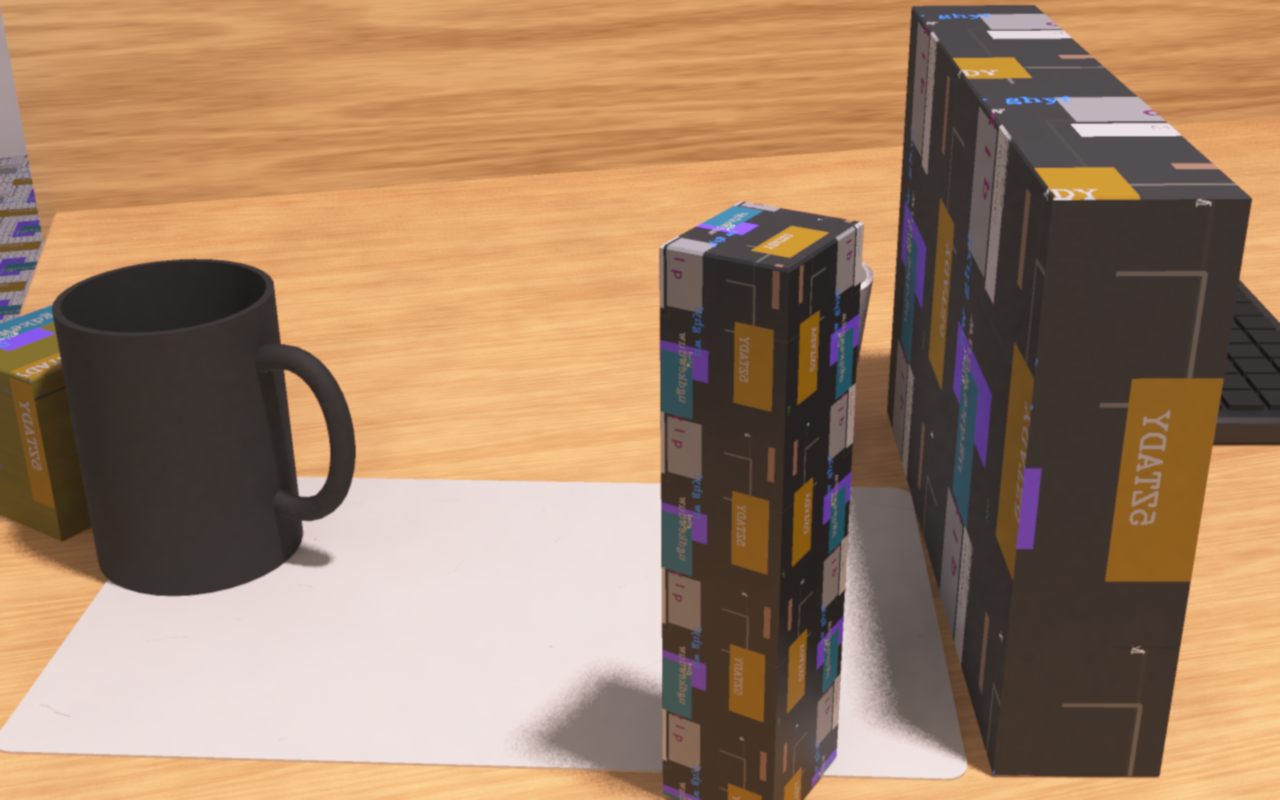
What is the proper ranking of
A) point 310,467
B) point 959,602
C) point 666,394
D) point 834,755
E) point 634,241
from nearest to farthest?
point 666,394
point 834,755
point 959,602
point 310,467
point 634,241

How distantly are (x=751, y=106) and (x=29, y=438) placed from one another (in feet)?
2.16

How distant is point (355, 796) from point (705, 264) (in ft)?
0.71

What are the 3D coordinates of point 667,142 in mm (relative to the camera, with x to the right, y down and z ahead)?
(20, -191, 1147)

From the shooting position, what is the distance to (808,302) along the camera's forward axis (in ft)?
1.36

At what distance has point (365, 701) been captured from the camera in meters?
0.54

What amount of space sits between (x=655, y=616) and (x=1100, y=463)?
7.83 inches

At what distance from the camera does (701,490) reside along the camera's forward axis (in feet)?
1.45

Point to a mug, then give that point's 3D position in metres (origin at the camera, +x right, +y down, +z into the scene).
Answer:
(191, 424), at (-0.169, 0.009, 0.580)

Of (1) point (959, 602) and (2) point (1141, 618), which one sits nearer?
(2) point (1141, 618)

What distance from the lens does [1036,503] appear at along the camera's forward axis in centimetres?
46.1

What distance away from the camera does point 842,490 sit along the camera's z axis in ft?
1.52

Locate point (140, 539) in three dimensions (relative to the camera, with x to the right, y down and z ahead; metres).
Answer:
(-0.194, 0.054, 0.599)

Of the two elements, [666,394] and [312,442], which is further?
[312,442]

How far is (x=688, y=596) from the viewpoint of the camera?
1.505 ft

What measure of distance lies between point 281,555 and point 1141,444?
1.133 feet

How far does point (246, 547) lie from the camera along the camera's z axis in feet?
2.01

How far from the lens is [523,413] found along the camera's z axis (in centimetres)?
76.1
